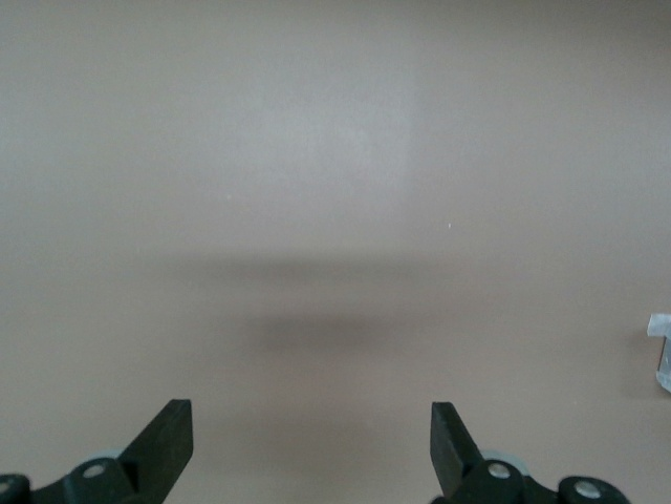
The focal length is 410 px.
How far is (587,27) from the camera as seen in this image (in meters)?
0.480

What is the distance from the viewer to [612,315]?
53.8 centimetres

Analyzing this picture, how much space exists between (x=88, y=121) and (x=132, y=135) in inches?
2.08

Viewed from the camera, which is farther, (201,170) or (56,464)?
(56,464)

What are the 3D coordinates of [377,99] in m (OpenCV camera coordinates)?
(0.047, -0.187, 0.483)

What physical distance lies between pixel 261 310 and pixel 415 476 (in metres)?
0.317

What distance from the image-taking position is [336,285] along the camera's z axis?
1.695 ft

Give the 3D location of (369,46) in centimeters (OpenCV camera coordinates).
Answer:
(3.6, -24.6, 47.4)

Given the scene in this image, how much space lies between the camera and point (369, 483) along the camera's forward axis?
0.561 meters

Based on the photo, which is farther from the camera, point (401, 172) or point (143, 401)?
point (143, 401)

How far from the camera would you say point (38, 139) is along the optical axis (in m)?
0.476

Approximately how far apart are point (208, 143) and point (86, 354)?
312 millimetres

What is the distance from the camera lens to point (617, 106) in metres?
0.495

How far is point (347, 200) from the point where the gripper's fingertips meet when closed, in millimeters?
362

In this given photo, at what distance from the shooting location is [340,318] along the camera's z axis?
0.524 m

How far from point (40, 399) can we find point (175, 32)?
1.613 ft

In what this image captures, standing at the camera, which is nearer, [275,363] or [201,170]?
[201,170]

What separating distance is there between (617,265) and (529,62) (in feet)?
0.925

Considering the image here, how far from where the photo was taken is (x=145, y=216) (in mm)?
495

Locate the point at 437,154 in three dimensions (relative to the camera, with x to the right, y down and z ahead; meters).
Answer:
(0.121, -0.124, 0.496)

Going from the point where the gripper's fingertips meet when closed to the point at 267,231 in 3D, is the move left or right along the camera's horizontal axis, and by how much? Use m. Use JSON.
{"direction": "left", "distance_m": 0.077}

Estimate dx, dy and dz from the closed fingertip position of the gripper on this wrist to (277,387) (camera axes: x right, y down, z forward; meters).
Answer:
(-0.071, 0.111, 0.370)

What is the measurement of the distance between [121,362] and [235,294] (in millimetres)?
176

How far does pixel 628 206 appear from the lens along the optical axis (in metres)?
0.516

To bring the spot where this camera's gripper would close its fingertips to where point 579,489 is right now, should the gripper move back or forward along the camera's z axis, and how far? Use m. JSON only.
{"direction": "back", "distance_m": 0.069}
